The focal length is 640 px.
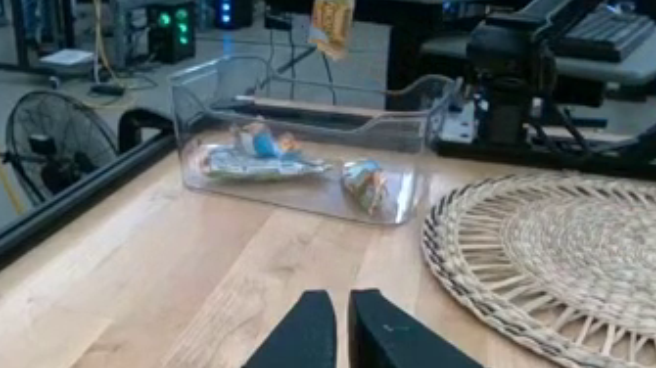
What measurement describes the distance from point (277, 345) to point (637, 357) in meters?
0.397

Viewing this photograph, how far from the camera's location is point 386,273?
19.55 inches

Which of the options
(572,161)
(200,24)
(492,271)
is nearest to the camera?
(492,271)

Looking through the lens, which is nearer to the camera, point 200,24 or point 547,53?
point 547,53

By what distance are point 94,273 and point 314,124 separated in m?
0.248

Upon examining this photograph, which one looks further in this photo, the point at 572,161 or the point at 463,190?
the point at 572,161

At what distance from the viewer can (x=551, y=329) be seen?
0.436 metres

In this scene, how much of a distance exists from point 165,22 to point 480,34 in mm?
4069

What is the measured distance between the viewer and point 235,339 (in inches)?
15.88

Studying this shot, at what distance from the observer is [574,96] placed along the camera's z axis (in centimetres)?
103.2

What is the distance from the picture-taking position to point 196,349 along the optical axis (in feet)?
1.277

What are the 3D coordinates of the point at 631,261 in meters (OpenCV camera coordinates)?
(0.244, 0.063, 0.531)

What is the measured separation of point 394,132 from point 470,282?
148 millimetres

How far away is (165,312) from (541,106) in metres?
0.520

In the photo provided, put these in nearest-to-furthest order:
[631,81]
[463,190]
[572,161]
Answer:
[463,190]
[572,161]
[631,81]

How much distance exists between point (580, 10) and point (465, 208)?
11.90 inches

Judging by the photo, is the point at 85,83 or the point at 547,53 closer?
the point at 547,53

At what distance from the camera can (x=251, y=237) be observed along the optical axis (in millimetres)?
538

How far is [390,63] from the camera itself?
1246 millimetres

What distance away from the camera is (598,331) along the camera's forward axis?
1.435 ft

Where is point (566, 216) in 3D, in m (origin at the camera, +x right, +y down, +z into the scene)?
(0.221, 0.031, 0.609)

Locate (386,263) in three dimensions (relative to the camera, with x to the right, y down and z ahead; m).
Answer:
(0.045, 0.063, 0.510)

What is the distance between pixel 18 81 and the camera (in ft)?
13.278
